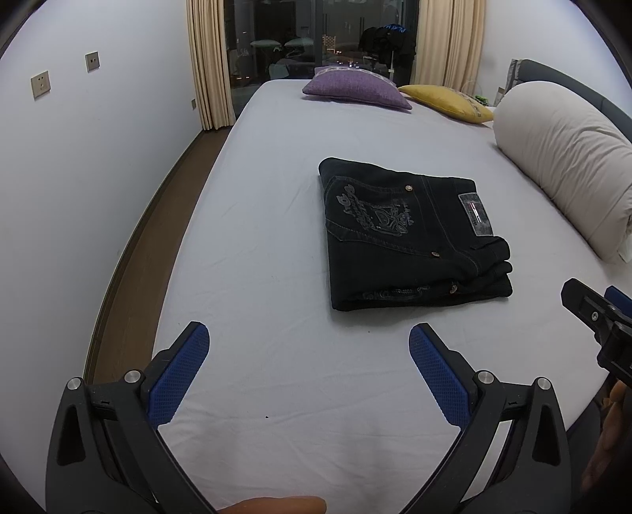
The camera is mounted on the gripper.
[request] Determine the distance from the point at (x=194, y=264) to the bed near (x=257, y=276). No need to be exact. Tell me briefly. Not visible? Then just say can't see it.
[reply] About 99 mm apart.
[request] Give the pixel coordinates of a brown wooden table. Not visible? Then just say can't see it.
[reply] can't see it
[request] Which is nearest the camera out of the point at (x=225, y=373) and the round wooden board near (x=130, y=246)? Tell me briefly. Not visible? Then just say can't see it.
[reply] can't see it
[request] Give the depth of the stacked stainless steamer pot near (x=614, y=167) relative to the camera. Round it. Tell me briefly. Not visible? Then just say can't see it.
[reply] can't see it
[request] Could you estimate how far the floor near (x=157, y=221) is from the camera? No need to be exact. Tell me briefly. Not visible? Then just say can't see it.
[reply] Somewhere near 1409 mm.
